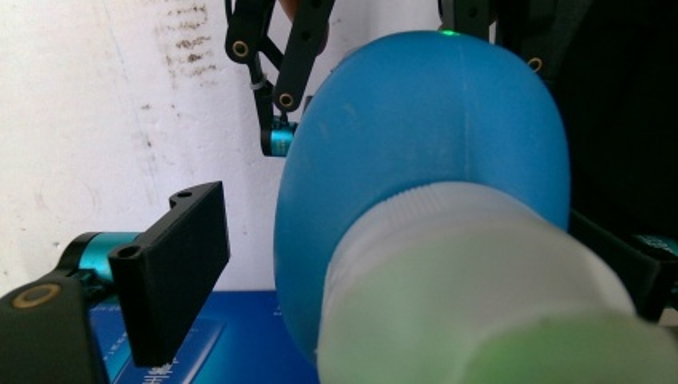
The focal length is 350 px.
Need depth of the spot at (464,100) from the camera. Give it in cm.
6.8
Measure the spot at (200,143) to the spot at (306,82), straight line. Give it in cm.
21.0
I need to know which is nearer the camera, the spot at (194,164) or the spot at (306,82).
spot at (306,82)
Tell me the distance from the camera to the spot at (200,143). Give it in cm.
30.2
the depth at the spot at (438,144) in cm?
6.7
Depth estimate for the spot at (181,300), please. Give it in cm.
8.4
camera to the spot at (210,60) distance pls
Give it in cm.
27.9
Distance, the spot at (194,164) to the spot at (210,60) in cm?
9.0
